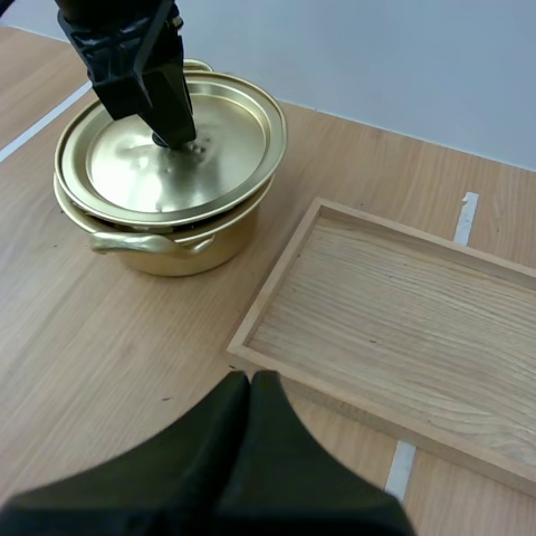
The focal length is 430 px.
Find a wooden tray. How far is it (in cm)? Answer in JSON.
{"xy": [495, 363], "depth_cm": 30.7}
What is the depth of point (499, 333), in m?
0.321
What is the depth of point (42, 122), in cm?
46.1
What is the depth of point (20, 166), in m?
0.422
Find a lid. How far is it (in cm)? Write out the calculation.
Pixel: (131, 181)
Edges: (64, 190), (283, 114)
Size in pixels = √((283 - 64)² + (190 - 114)²) = 232 px
Actual size ≈ 17.2 cm
Depth = focal length · actual size / size in pixels = 430 · 17.2 / 232 = 31.9 cm
